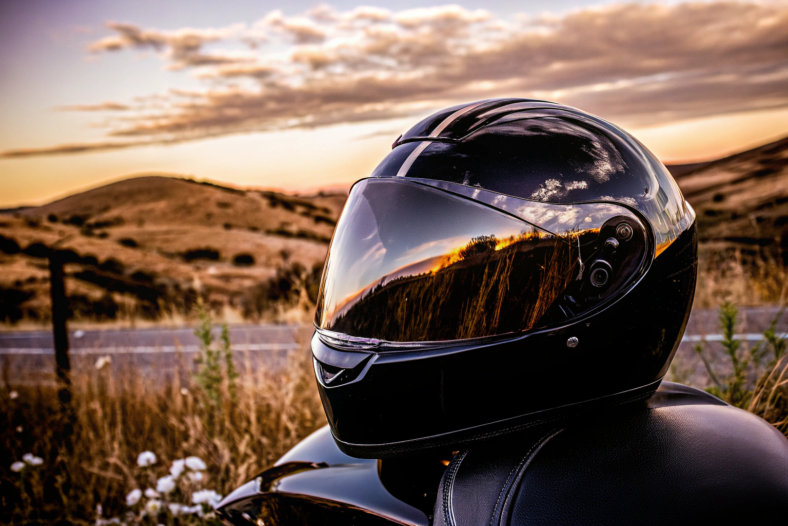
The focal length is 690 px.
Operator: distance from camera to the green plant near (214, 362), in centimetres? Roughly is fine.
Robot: about 279 cm
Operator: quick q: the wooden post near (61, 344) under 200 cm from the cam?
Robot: no
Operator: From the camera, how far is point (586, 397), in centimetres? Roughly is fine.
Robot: about 130 cm
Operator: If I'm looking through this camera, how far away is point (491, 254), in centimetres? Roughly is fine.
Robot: about 127 cm
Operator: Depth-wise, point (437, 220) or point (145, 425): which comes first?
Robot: point (437, 220)
